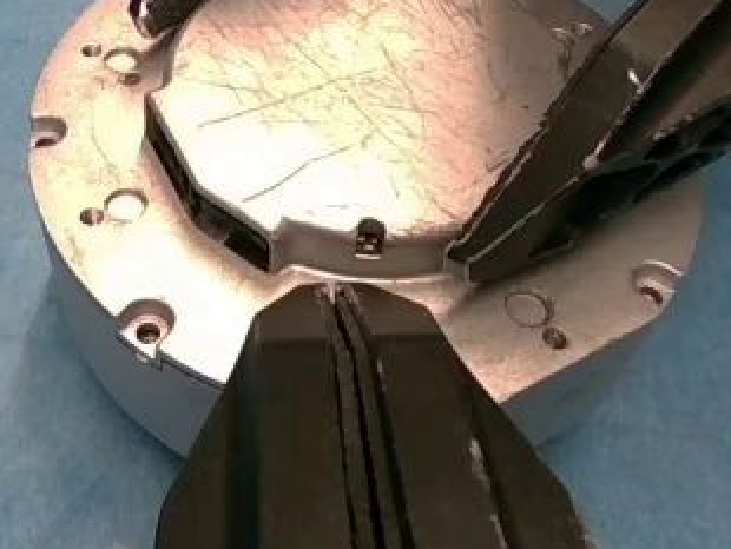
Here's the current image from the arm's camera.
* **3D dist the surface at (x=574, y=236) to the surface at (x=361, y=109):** 3.1 cm.
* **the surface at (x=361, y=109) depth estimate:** 12.2 cm.
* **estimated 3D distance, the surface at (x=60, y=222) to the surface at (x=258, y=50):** 3.6 cm.
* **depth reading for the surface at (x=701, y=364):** 15.8 cm.
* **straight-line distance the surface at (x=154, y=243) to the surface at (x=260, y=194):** 1.5 cm.
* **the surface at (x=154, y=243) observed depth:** 11.5 cm.
